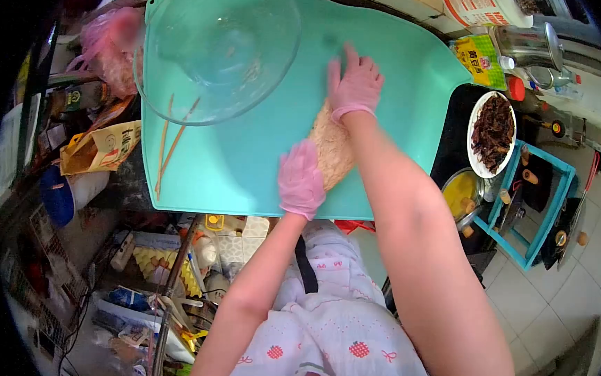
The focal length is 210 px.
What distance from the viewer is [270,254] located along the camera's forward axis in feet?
1.183

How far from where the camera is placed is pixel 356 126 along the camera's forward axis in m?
0.343

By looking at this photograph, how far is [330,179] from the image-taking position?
41.5 centimetres

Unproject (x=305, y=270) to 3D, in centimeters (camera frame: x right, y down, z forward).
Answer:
(0.8, 17.8, 44.0)

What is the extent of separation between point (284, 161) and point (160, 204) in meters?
0.316

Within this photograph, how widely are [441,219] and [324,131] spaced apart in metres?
0.267

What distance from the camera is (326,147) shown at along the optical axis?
0.414 meters

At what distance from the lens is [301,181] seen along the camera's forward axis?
403 mm

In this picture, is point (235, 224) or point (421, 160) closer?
point (421, 160)

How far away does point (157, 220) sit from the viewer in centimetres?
88.7

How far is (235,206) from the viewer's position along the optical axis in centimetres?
45.6

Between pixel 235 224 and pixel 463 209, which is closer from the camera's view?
pixel 463 209

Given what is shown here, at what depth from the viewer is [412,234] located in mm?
201

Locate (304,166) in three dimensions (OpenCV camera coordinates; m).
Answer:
(0.008, -0.039, 0.393)

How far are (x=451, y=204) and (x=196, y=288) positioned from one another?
1.059 metres

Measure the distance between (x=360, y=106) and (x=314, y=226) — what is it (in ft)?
1.399

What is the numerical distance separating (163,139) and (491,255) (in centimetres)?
118.0

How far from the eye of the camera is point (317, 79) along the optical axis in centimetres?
37.6

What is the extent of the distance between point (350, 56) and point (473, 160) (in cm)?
36.4

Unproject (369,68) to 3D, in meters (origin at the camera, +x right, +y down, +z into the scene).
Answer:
(0.121, -0.224, 0.338)
